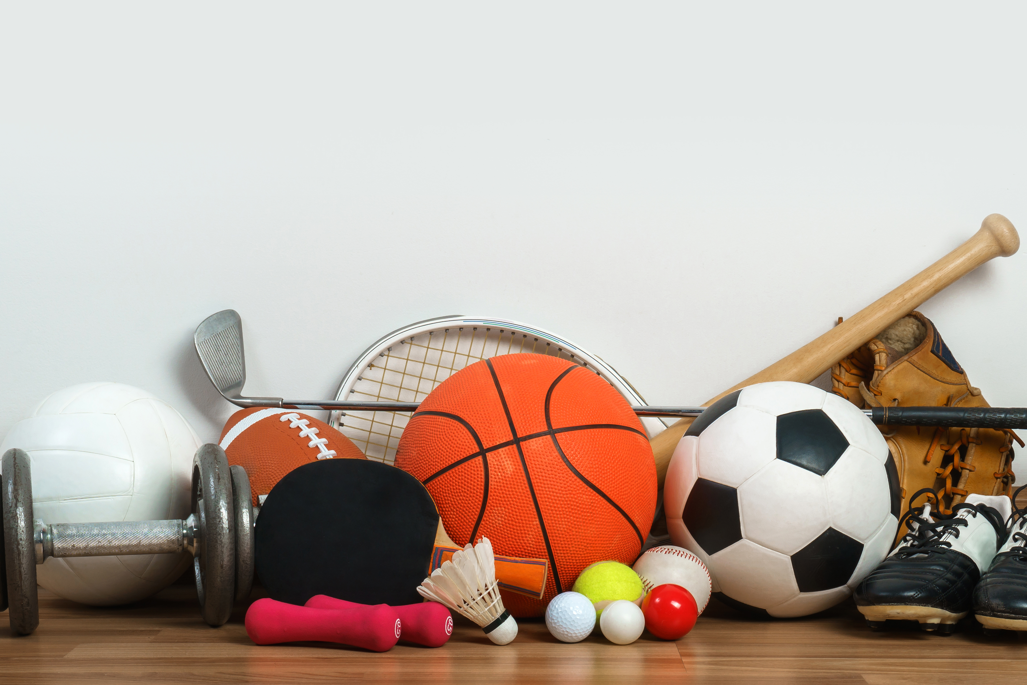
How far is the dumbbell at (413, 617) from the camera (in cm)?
125.0
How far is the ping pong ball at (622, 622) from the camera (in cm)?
126.3
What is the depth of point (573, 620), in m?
1.234
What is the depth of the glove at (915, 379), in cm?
144.0
